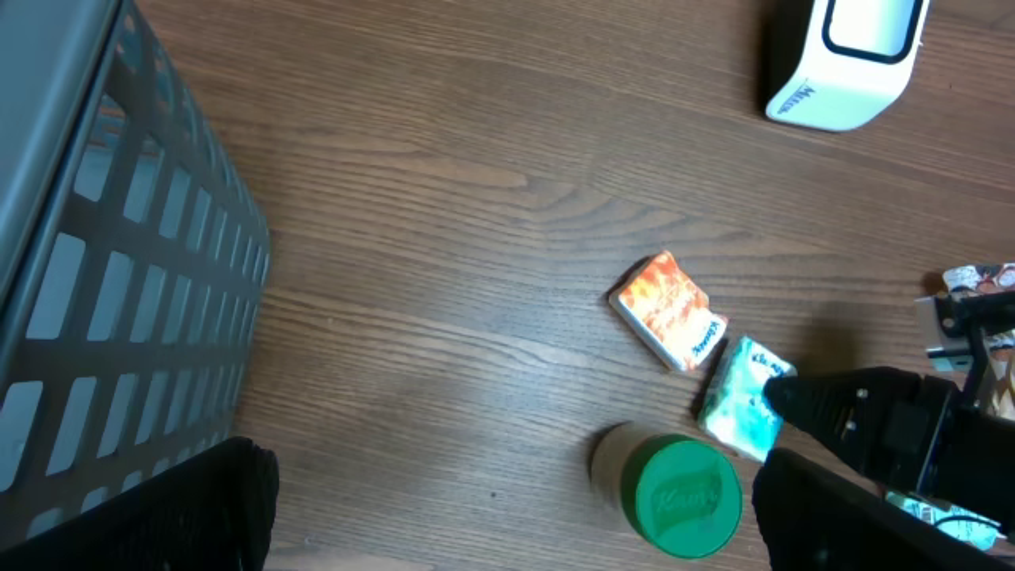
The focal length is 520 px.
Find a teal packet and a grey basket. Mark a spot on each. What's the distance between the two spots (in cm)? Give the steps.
Teal packet: pixel (738, 419), depth ≈ 35.9 cm
Grey basket: pixel (135, 256), depth ≈ 15.9 cm
Difference in the image plane ≈ 29.5 cm
Depth difference = 35.9 - 15.9 = 20.0 cm
Straight-line distance = √(difference in the image plane² + depth difference²) = √(29.5² + 20.0²) = 35.6 cm
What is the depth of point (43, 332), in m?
0.122
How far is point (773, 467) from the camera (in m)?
0.091
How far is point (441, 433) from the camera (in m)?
0.359
